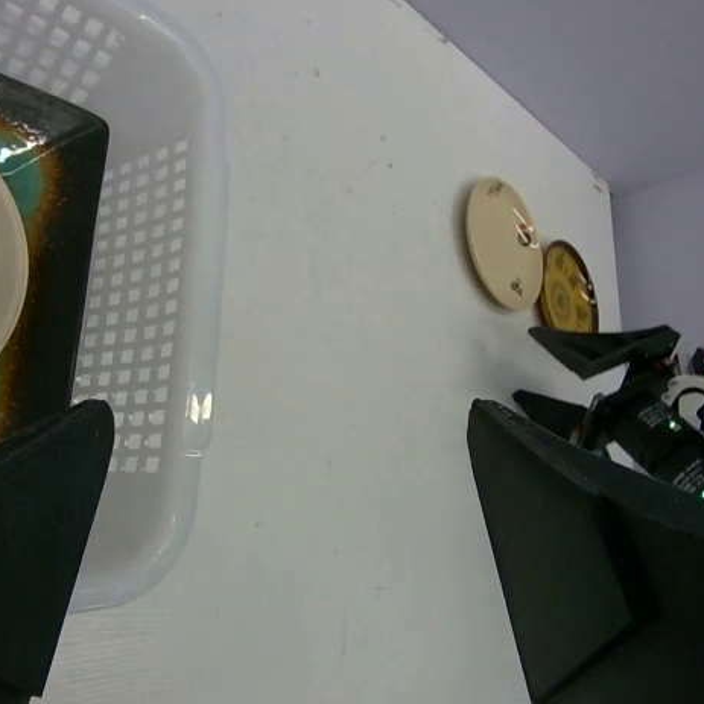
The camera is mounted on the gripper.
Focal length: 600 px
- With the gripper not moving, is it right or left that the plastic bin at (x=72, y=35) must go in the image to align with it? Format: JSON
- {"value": "right"}
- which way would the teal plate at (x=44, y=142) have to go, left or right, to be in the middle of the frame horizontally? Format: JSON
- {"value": "right"}
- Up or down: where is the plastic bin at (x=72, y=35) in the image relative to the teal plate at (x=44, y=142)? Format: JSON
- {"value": "up"}
